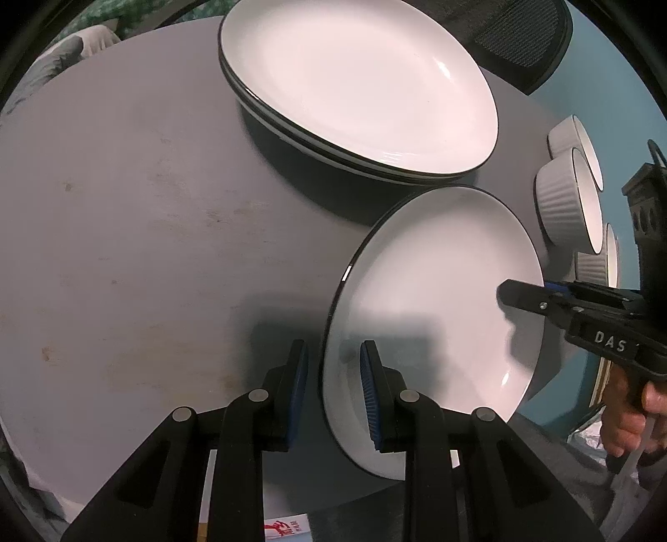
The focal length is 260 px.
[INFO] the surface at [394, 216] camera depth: 101 mm
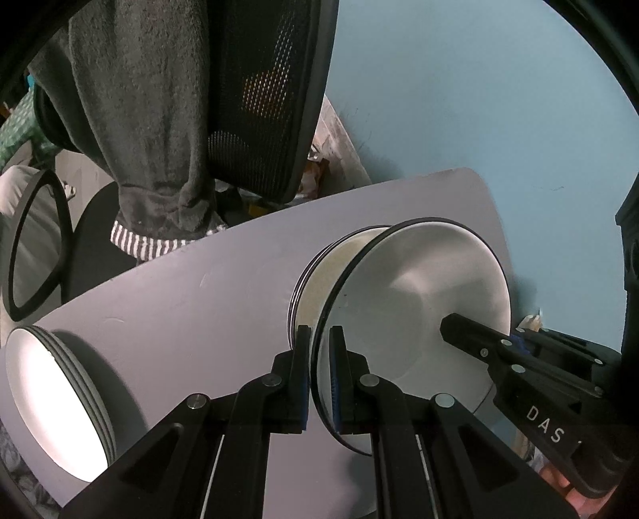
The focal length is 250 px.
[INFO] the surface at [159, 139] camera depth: 220 mm
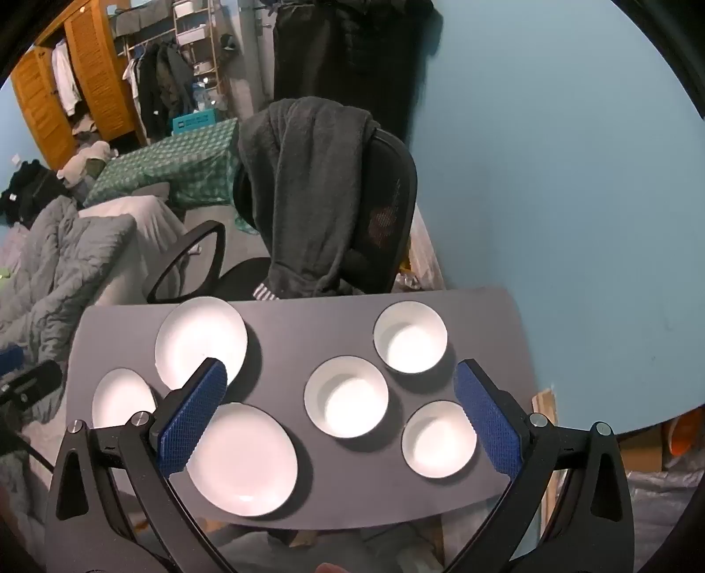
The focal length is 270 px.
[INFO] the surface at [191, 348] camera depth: 391 mm
